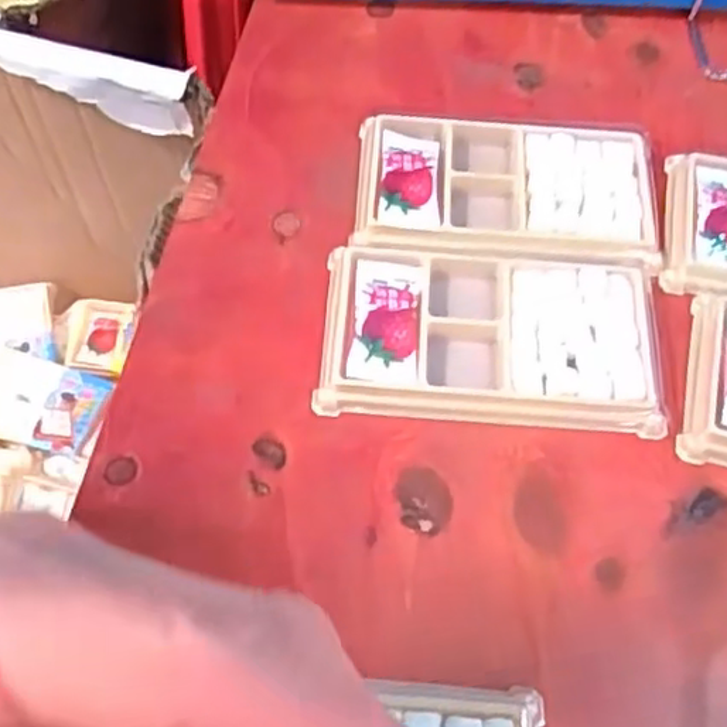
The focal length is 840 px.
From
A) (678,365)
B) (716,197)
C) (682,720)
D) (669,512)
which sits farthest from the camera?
(716,197)

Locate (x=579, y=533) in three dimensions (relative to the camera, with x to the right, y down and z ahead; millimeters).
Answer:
(80, 63, 308)

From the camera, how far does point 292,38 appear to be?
444 millimetres

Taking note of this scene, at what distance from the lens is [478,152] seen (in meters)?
0.412

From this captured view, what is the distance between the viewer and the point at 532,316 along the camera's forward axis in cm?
34.9

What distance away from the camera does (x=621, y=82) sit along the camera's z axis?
45.1cm

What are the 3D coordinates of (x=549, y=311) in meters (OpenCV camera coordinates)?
(0.078, -0.022, 0.349)

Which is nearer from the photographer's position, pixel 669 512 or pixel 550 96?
pixel 669 512

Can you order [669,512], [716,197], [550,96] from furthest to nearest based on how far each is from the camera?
[550,96], [716,197], [669,512]

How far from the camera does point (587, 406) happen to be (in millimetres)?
327

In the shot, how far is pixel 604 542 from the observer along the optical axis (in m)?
0.307

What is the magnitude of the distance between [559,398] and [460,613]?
0.304 ft

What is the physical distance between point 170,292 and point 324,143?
0.109m

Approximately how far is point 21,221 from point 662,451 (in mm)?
567

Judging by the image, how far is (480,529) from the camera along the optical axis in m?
0.309

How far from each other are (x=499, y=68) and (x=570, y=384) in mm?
198

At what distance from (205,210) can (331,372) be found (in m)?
0.111

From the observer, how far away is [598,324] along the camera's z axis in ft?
1.143

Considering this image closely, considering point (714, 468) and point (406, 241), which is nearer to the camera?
point (714, 468)

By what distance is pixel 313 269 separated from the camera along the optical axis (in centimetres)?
37.1

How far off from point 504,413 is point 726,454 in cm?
8.7

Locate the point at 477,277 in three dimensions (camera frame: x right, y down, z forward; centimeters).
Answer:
(5.0, -3.7, 36.6)

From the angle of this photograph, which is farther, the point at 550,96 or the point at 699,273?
the point at 550,96
